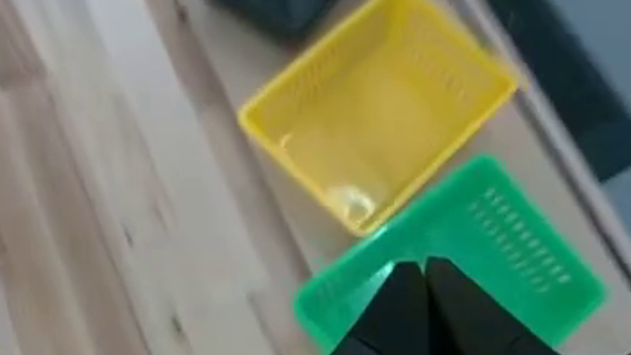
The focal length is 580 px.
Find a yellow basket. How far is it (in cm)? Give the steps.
Position in the image: (361, 119)
Edges: (297, 180), (456, 22)
Size in pixels = √((456 - 297)² + (180 - 22)²) = 224 px
Actual size ≈ 15.5 cm
Distance from the camera = focal length × actual size / size in pixels = 580 × 15.5 / 224 = 40.1 cm
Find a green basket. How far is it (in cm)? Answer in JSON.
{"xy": [472, 221], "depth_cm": 37.9}
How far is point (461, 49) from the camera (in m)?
0.392
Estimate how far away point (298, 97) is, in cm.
40.4
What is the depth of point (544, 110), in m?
0.476
